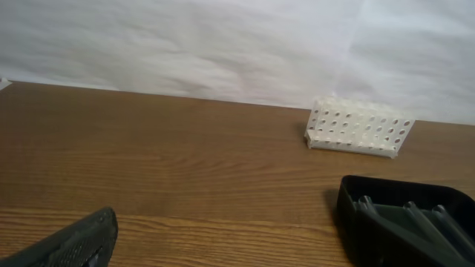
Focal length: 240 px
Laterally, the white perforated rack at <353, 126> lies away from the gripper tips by 0.225 m right.
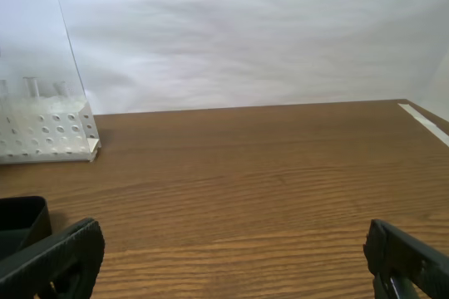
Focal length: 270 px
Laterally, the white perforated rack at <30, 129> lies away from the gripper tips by 0.327 m left.
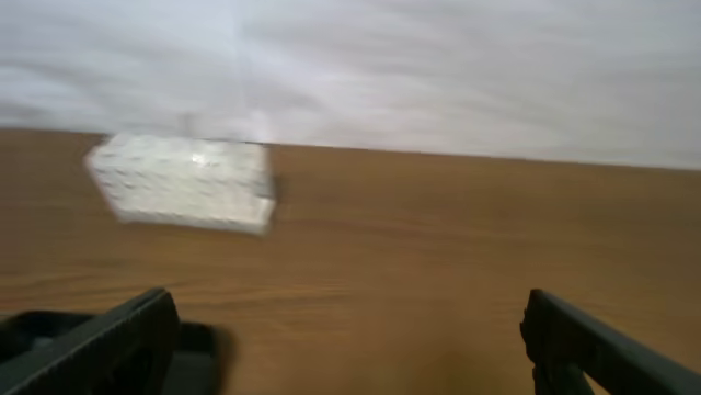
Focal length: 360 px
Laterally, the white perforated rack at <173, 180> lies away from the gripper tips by 0.208 m left.
